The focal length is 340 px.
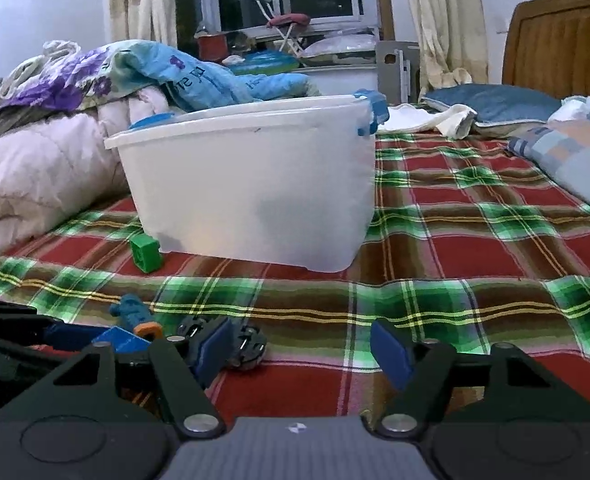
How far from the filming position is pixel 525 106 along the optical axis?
2.292 ft

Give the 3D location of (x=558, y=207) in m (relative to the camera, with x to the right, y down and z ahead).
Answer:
(0.352, -0.045, 0.350)

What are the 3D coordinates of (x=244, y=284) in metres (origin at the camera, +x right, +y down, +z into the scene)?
(-0.042, 0.037, 0.279)

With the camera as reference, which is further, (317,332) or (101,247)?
(101,247)

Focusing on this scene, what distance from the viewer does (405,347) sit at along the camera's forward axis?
0.311 feet

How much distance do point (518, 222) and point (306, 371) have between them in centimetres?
30.2

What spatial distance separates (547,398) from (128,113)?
676mm

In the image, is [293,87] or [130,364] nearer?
[130,364]

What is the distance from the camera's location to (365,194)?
1.020 ft

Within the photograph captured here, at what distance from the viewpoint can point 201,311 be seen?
0.834ft

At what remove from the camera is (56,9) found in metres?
1.423

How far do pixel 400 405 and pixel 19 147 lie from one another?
64.8 cm

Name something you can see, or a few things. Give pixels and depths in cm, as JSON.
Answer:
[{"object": "bed", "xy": [466, 230], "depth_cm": 32.7}]

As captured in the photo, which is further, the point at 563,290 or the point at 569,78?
the point at 569,78

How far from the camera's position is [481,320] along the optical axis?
0.207m

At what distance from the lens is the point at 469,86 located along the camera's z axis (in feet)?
3.474

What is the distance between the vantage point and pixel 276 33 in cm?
232.2

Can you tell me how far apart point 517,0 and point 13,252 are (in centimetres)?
204.9
